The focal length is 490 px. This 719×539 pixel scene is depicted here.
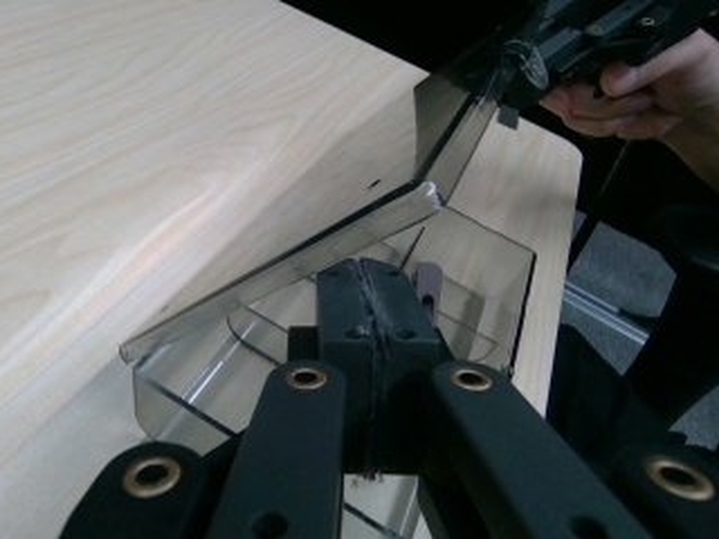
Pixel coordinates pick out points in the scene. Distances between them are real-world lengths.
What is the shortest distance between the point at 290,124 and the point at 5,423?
0.923ft

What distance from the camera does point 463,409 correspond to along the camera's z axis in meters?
0.07

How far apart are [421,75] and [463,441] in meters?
0.52

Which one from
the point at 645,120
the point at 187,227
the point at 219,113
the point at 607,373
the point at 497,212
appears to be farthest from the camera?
the point at 607,373

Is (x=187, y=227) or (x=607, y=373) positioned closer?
(x=187, y=227)

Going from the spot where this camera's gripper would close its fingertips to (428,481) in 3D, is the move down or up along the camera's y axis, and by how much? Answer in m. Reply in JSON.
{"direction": "down", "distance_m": 0.026}

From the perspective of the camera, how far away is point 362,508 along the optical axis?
195 millimetres

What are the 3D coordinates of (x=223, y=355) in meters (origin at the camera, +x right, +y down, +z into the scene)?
(-0.063, 0.040, 0.222)

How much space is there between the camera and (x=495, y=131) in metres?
0.49

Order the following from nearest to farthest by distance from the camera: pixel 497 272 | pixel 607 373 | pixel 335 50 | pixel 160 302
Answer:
pixel 160 302 → pixel 497 272 → pixel 607 373 → pixel 335 50

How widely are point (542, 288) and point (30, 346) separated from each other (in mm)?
299

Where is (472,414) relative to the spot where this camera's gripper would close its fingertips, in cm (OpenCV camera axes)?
(1.6, 1.1, -4.8)

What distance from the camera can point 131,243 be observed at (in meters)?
0.25

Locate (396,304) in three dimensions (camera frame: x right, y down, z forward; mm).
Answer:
(7, 6, 91)

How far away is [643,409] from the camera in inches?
16.22

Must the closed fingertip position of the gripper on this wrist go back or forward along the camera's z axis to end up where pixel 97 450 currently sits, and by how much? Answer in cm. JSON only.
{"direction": "forward", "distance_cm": 6.2}

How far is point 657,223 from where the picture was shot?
42.8 cm

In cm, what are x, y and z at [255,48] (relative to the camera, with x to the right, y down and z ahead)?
(-9.9, -20.8, 45.0)

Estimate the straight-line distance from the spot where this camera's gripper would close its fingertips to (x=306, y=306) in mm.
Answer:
148

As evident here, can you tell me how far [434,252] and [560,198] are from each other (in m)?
0.18

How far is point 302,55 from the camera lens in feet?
1.55

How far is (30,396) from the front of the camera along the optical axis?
180 mm

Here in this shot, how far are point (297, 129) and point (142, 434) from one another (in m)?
0.26

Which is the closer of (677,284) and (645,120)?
(645,120)

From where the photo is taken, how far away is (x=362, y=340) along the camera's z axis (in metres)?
0.08

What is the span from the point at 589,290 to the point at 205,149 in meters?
1.42

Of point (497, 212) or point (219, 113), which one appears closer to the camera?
point (219, 113)
